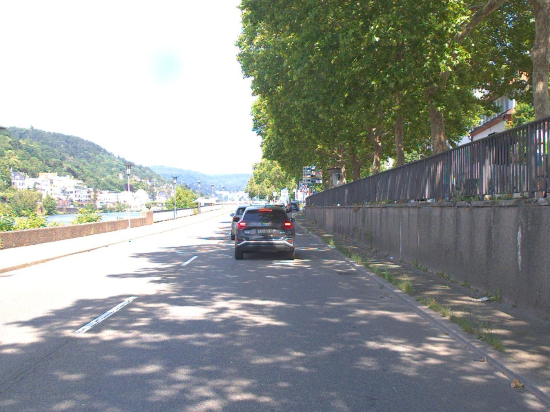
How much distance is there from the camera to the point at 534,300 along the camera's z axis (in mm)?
8229

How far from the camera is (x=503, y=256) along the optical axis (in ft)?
30.5

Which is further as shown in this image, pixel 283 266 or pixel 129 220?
pixel 129 220

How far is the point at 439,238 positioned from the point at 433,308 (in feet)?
13.9

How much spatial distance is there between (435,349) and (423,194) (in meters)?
8.63

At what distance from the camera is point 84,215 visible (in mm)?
37622

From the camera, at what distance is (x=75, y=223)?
3796 cm

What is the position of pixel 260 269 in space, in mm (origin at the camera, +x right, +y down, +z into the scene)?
(-365, 1515, 15910)

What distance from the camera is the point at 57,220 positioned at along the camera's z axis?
33.0 meters

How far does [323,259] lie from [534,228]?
36.6 feet

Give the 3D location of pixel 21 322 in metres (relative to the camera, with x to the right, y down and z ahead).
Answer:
(-3.48, 1.53, 8.74)

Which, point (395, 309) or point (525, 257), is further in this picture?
point (395, 309)

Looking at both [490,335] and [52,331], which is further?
[52,331]

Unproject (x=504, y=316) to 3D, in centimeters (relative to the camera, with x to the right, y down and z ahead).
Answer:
(296, 136, 814)

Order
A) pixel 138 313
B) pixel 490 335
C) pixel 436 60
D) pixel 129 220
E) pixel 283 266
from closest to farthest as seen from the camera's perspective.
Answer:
pixel 490 335
pixel 138 313
pixel 283 266
pixel 436 60
pixel 129 220

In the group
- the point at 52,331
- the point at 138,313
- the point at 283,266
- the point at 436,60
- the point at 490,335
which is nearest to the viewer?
the point at 490,335

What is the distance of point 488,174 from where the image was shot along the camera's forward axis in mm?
10503

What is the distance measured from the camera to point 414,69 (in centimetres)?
1974

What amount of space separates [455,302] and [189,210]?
70024 mm

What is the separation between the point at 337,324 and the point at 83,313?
3.75 m

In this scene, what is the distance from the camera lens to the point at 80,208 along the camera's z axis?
126ft

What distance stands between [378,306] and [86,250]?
1606 centimetres

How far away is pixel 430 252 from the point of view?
44.9 ft
